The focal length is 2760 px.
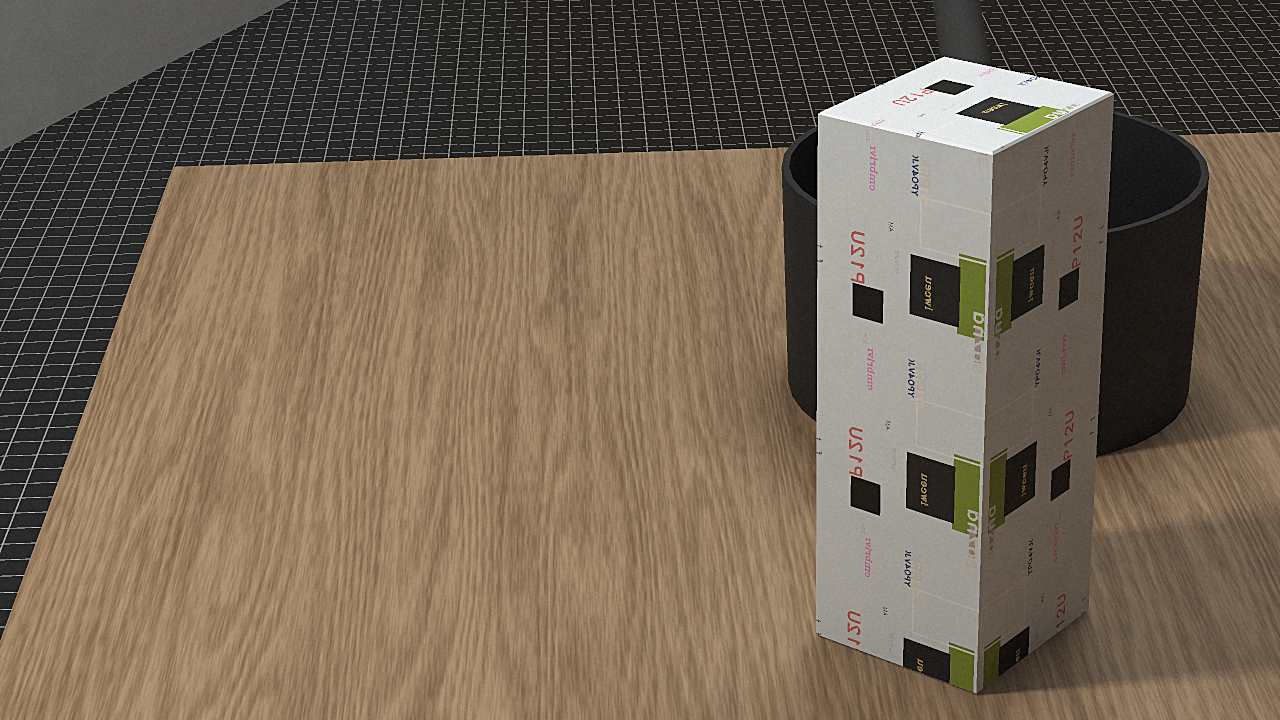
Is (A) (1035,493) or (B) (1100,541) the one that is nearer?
(A) (1035,493)

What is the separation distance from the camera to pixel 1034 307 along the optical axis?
88.3 centimetres

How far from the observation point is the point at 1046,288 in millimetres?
886

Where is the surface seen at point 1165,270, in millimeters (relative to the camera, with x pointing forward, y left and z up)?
(1064, -202, 34)

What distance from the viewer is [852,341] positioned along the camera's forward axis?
90.1 cm

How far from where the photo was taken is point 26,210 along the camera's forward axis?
3.747m

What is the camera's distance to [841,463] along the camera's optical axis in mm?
921

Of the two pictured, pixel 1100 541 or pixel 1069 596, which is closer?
pixel 1069 596

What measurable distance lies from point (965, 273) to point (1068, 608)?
0.153 meters

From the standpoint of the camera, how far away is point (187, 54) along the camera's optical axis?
4373mm

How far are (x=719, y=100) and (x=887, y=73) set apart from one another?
0.282 m

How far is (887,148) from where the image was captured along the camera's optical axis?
865 mm

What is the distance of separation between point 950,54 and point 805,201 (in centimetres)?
17.9

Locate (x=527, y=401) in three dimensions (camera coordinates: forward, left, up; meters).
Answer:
(1.138, 0.046, -0.017)

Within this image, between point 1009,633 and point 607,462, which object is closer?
point 1009,633

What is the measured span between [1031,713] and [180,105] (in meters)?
3.374

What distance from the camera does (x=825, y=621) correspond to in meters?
0.950
